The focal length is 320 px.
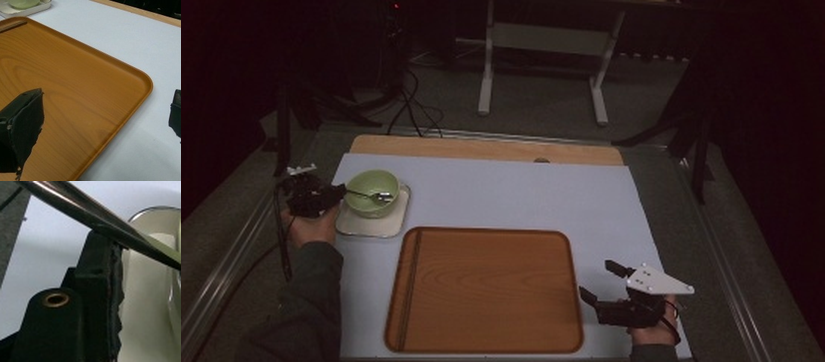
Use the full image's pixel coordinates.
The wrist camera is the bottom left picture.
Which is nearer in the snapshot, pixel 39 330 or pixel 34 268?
pixel 39 330

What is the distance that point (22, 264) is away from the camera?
0.176 m

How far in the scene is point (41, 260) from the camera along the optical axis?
17.9 cm

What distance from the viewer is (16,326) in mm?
162

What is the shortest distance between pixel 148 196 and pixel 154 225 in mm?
32

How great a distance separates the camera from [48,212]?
193 millimetres

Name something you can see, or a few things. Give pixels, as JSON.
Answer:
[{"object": "metal spoon", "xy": [67, 197]}]

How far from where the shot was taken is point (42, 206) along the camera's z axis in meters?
0.194

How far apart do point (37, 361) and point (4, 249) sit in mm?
854

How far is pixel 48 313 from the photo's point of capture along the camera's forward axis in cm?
6.9

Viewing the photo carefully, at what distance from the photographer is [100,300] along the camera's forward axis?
0.253 feet

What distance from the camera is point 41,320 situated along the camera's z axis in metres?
0.067

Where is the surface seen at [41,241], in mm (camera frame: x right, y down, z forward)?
(-28, -18, 184)

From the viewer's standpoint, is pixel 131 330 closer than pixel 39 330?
No

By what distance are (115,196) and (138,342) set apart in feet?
0.315

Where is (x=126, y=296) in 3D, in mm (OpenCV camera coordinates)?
(20, 13, 172)
